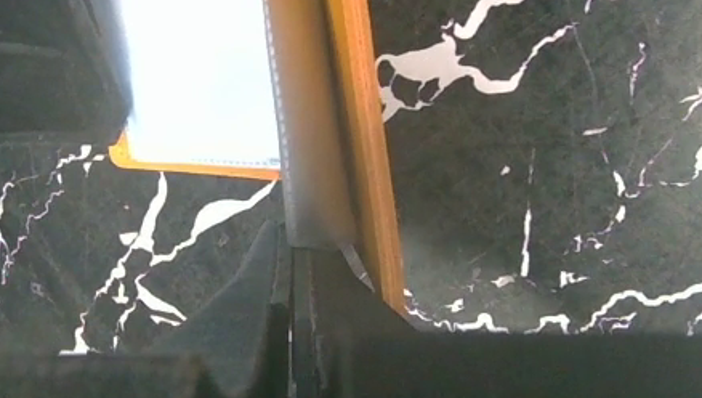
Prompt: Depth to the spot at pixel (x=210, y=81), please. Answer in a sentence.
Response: The spot at pixel (x=210, y=81) appears at a camera distance of 18.0 cm.

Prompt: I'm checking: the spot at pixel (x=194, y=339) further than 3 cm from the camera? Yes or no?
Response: yes

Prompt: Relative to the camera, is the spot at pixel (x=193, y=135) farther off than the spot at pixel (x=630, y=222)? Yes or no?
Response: yes

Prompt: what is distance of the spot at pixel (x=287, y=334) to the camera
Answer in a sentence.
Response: In this image, the depth of the spot at pixel (x=287, y=334) is roughly 8.6 cm.

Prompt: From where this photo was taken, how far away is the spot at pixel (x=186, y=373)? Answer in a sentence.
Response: In this image, the depth of the spot at pixel (x=186, y=373) is roughly 3.5 cm.

